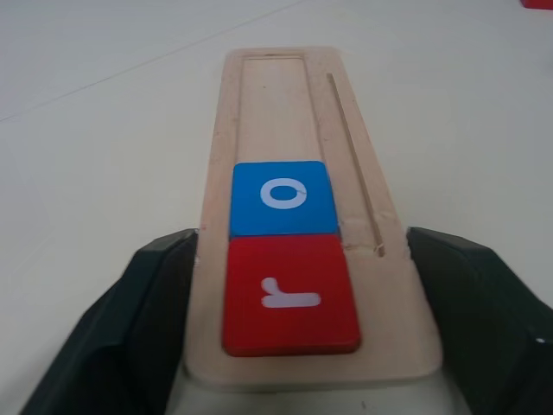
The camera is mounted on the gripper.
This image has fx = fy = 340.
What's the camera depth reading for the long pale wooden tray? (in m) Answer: approximately 0.157 meters
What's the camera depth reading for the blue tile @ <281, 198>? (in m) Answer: approximately 0.107 meters
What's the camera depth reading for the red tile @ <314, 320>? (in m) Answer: approximately 0.079 meters
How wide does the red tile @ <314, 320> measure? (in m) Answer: approximately 0.031 meters
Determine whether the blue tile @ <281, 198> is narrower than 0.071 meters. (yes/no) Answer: yes
